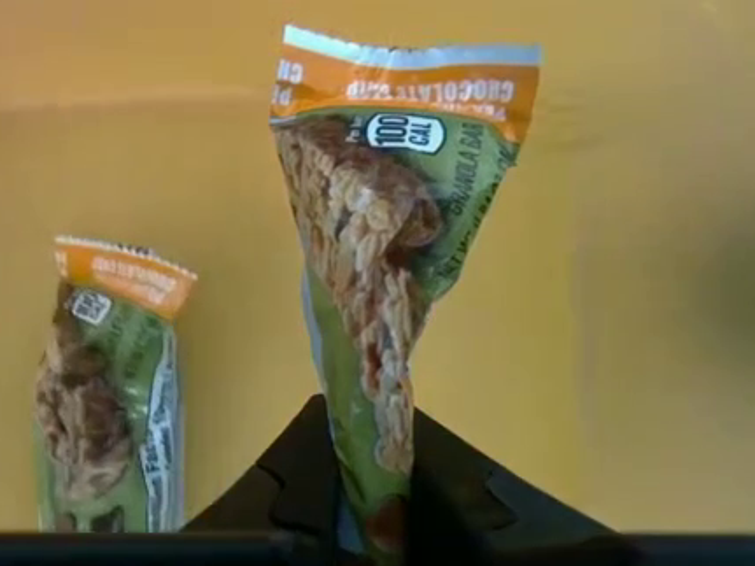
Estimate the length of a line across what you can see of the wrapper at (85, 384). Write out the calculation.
Physical size ≈ 3.3 cm
Edge pixels: (35, 382), (177, 390)
Size in the image = √((177 − 35)² + (390 − 382)²) = 142 px
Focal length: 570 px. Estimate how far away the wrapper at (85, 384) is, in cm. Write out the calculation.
Distance = focal length × physical size ÷ size in the image = 570 × 3.3 ÷ 142 = 13.2 cm
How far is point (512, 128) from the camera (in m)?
0.08
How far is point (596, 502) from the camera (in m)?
0.20
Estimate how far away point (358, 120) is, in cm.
7.9
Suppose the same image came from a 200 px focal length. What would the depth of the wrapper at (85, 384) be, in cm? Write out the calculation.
Distance = focal length × physical size ÷ size in the image = 200 × 3.3 ÷ 142 = 4.6 cm
